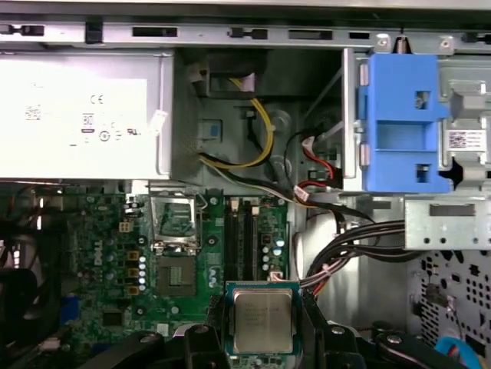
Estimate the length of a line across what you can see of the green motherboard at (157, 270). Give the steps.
Physical size ≈ 22.7 cm
Edge pixels: (76, 277), (288, 261)
Size in the image = √((288 - 76)² + (277 - 261)²) = 213 px
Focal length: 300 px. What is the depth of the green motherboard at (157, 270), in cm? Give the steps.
Distance from the camera = focal length × physical size / size in the image = 300 × 22.7 / 213 = 32.0 cm
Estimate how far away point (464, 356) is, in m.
0.191
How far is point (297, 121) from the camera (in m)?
0.338
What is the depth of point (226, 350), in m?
0.147
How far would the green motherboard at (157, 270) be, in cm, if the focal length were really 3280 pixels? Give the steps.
Distance from the camera = focal length × physical size / size in the image = 3280 × 22.7 / 213 = 349.6 cm
